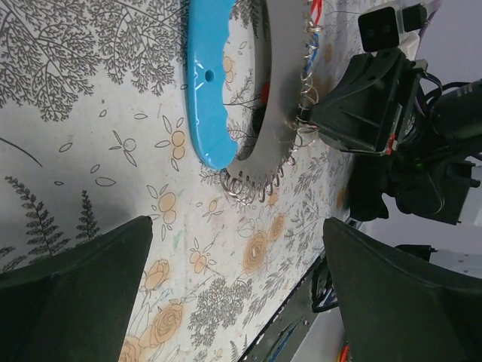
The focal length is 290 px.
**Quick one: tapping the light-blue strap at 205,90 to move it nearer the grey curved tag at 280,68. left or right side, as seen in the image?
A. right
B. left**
B

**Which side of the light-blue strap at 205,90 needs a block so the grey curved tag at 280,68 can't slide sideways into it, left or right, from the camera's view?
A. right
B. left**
A

